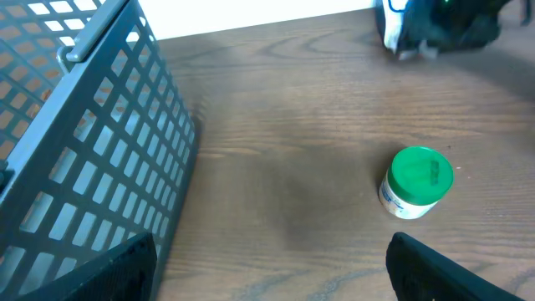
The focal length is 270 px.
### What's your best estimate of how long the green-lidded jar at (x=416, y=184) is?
It measures roughly 9.8 centimeters.

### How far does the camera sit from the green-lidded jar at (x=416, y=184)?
It's about 29.6 centimeters away.

